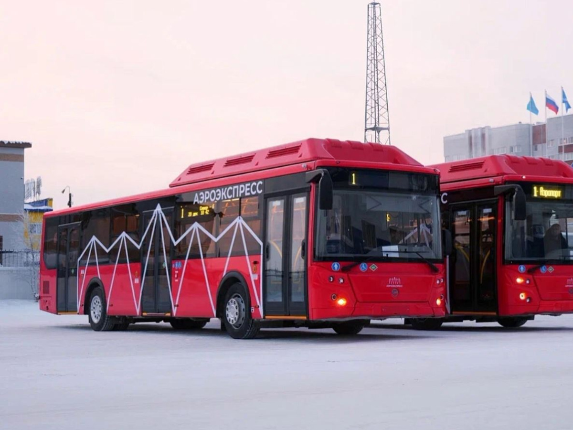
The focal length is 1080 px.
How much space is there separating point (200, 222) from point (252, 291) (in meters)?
2.73

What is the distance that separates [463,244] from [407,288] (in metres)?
3.94

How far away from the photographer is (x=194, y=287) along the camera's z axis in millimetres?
21344

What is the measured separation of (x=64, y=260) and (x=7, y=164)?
5285 centimetres

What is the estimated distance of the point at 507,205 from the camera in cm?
2103

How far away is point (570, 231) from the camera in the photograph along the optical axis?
21500 millimetres

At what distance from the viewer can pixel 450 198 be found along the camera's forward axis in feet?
74.5

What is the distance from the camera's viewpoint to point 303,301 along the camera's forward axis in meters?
18.0

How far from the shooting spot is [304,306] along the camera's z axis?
59.2 ft

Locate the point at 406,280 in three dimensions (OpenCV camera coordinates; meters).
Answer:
(2.07, 1.12, 18.52)

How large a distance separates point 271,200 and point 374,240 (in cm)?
206

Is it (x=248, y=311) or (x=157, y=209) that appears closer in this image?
(x=248, y=311)

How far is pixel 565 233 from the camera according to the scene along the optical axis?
2136 cm

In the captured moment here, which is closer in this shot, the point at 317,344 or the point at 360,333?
the point at 317,344

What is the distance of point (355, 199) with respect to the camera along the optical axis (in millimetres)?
18219

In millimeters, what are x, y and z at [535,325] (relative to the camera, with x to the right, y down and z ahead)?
(5932, 2627, 25672)

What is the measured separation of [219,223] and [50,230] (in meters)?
9.51

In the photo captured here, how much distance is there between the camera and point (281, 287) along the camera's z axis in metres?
18.6

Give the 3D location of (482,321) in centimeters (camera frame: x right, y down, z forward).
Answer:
(403, 218, 2211)

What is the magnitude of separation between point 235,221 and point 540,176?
20.9 feet

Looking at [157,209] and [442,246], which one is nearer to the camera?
[442,246]
